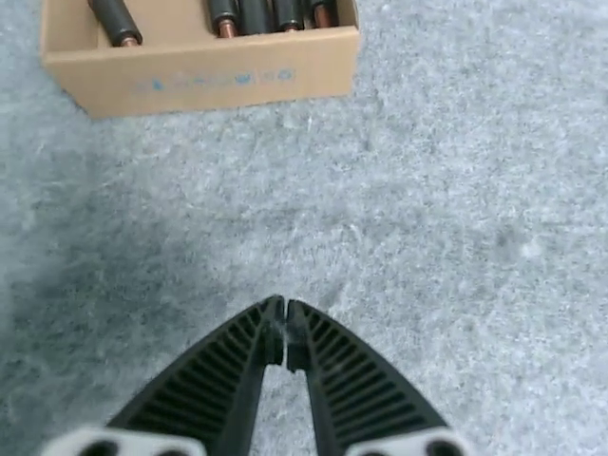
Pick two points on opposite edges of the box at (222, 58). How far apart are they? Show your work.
Actual span ≈ 15.2 cm
Edges: (41, 58), (355, 58)
Span in the image = 355 - 41 = 314 px
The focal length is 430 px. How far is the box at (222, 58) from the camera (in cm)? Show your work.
Distance from the camera = focal length × actual span / span in the image = 430 × 15.2 / 314 = 20.8 cm
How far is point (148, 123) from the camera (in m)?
0.249
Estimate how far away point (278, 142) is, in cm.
24.6
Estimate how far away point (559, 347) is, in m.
0.211
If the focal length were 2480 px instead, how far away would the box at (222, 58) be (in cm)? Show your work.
Distance from the camera = focal length × actual span / span in the image = 2480 × 15.2 / 314 = 120.1 cm
